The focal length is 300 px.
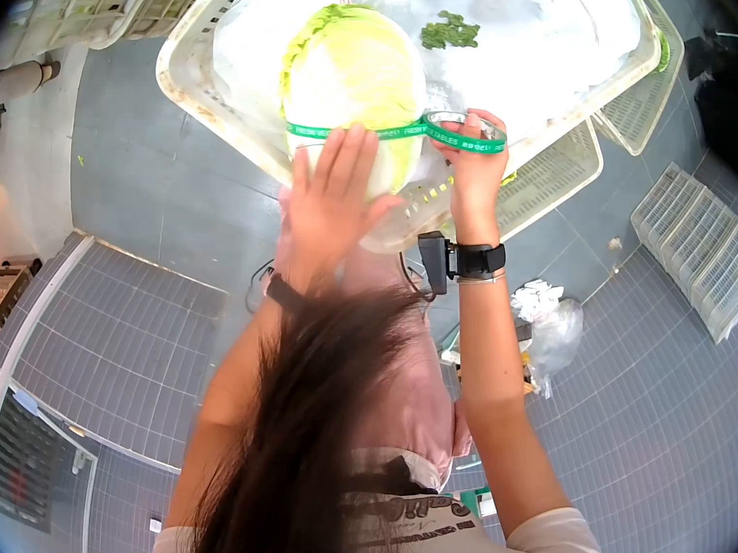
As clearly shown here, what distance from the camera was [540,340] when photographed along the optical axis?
1625 mm

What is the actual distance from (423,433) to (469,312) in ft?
0.651

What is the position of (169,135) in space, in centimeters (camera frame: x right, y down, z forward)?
(-74.5, -53.8, 84.2)

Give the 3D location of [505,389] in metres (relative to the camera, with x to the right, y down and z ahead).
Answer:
(0.152, 0.124, 0.288)

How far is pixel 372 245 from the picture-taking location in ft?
1.311

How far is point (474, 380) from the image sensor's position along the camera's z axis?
0.305 metres

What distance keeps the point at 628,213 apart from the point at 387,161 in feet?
5.829

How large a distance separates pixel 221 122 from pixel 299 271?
0.202m

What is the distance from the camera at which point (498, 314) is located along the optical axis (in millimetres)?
300

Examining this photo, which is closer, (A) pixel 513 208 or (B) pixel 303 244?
(B) pixel 303 244

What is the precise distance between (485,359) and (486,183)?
18.8cm

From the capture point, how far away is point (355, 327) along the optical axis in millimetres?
133

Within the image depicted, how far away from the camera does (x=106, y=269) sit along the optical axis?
3.251 feet

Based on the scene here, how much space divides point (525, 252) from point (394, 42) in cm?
140.2

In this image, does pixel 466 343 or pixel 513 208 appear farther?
pixel 513 208

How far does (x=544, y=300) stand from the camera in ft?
5.177

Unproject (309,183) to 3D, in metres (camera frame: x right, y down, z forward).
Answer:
(-0.059, -0.093, 0.286)

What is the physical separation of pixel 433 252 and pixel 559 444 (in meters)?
2.060

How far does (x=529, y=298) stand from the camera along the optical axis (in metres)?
1.538

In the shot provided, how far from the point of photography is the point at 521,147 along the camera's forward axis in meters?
0.318
